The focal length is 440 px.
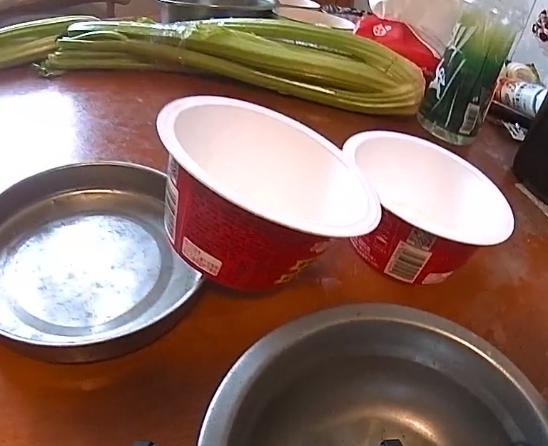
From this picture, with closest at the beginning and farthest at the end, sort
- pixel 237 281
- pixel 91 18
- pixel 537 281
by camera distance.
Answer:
pixel 237 281 < pixel 537 281 < pixel 91 18

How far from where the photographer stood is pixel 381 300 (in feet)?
0.77

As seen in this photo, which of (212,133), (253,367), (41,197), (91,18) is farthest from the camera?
(91,18)

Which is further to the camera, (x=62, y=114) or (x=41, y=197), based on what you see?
(x=62, y=114)

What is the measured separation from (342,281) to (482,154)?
0.29 m

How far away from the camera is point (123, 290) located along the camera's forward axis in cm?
20.6

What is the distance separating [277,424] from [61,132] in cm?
29.2

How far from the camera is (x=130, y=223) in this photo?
245 millimetres

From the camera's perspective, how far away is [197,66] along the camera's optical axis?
426 millimetres

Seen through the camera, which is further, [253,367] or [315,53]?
[315,53]

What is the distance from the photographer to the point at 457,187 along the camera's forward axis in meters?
0.28

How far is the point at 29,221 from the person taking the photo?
0.756 feet

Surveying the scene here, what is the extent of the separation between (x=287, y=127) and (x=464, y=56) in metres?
0.26

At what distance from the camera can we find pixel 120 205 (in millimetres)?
254

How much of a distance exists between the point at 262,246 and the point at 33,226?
146mm

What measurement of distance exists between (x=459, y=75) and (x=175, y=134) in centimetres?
32.6

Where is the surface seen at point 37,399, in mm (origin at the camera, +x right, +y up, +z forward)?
(-101, -69, 154)

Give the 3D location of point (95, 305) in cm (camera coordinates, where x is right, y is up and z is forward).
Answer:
(-8.6, -3.7, 19.6)

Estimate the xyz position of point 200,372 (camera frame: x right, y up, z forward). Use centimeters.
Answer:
(-3.2, -6.4, 18.0)

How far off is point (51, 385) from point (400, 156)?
247 millimetres

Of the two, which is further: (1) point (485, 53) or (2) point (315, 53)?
(2) point (315, 53)

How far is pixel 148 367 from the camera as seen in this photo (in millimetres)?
177

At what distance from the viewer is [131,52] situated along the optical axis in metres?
0.43
